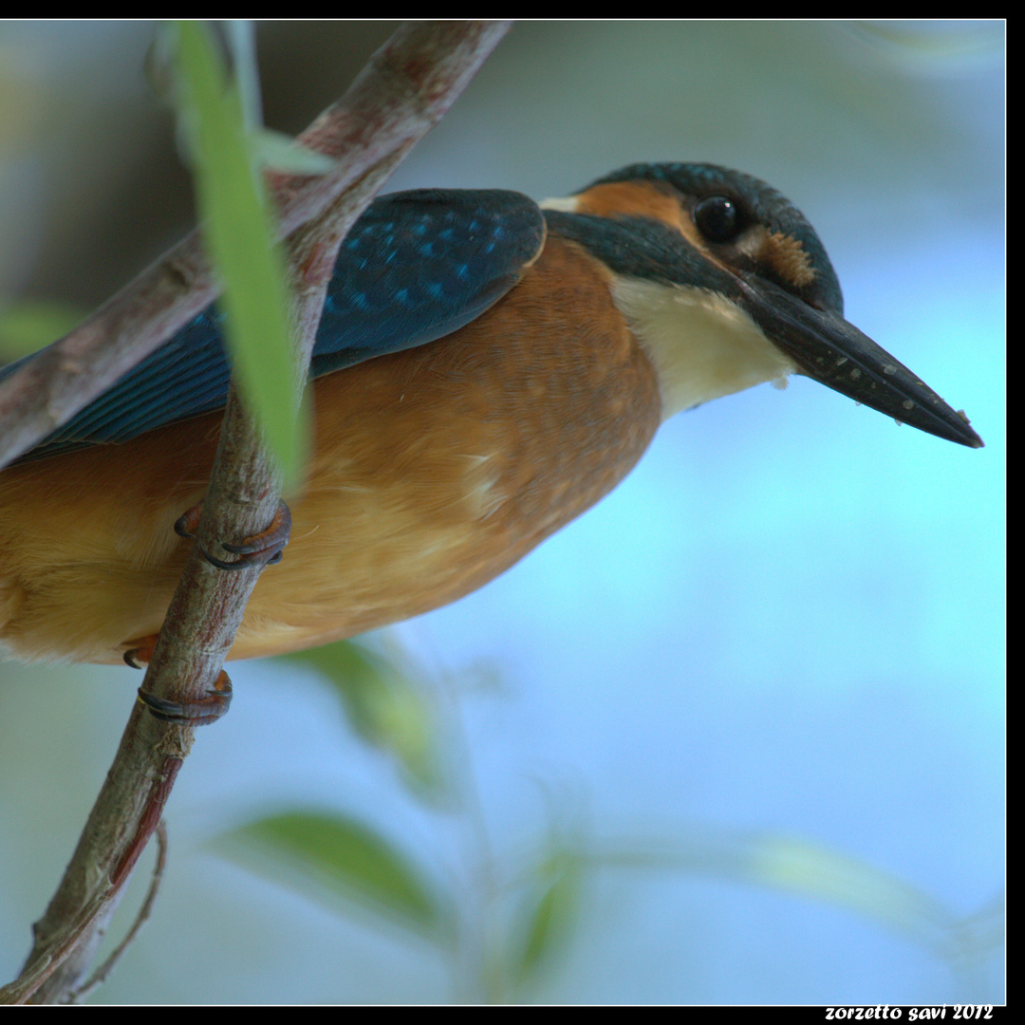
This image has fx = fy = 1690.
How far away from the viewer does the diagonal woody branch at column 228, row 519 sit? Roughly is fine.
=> 18 centimeters
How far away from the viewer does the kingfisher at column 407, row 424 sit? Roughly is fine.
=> 21 centimeters
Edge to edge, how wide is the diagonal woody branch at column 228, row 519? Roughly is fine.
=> 1 centimeter
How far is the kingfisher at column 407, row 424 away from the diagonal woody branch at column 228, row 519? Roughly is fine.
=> 4 centimeters
